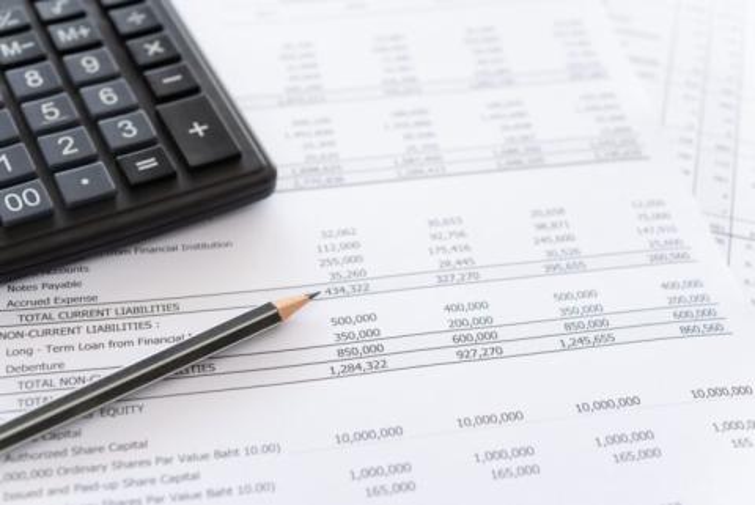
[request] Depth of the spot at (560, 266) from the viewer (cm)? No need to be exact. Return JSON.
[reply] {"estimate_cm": 41}
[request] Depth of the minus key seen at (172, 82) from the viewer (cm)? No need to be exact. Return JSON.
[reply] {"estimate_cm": 42}
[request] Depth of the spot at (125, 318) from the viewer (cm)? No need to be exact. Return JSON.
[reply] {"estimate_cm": 39}
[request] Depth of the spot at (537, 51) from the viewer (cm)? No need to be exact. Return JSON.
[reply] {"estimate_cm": 47}
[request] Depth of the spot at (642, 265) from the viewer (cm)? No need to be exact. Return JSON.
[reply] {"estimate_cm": 41}
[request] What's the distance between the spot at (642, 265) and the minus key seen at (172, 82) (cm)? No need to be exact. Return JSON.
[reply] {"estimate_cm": 14}
